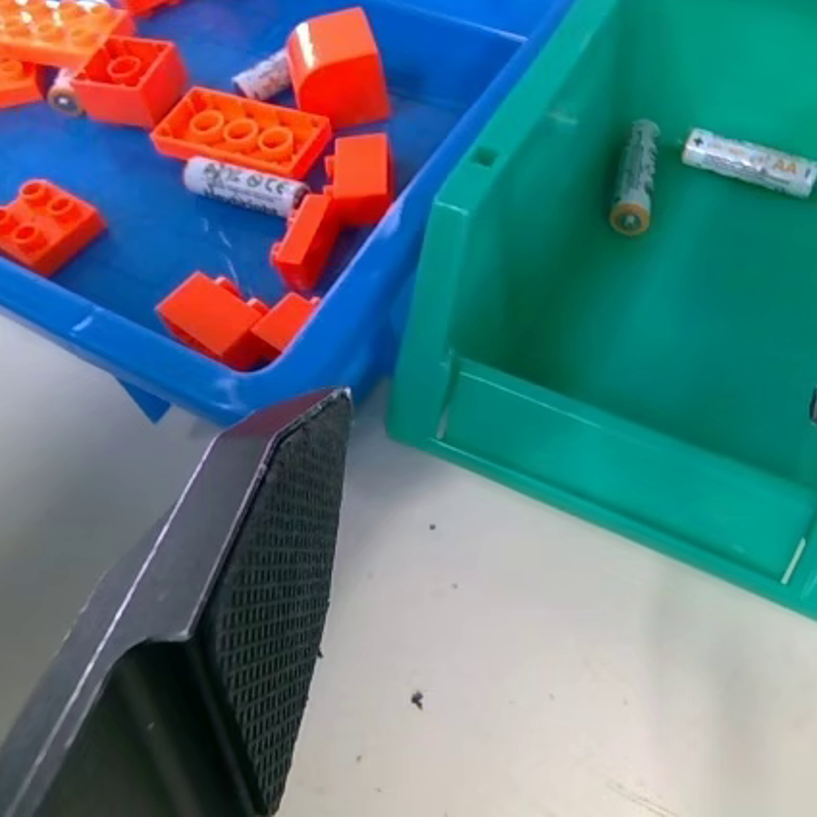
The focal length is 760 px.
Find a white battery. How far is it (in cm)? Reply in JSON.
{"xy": [762, 166], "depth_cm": 28.7}
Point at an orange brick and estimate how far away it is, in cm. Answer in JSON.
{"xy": [29, 27], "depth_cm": 31.7}
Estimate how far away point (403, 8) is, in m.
0.349
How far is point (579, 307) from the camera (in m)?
0.268
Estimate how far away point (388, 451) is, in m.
0.238
